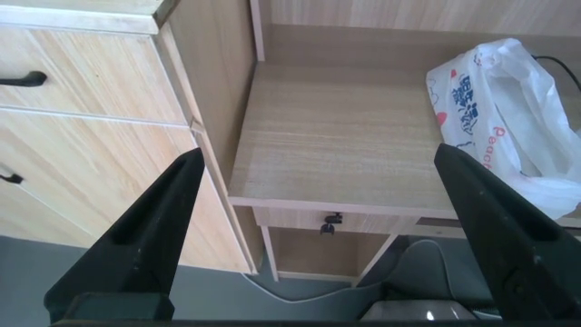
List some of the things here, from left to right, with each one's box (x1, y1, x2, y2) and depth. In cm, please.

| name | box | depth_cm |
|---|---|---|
| wooden drawer cabinet | [0, 0, 263, 273] | 35.3 |
| white plastic bag | [427, 39, 581, 219] | 43.7 |

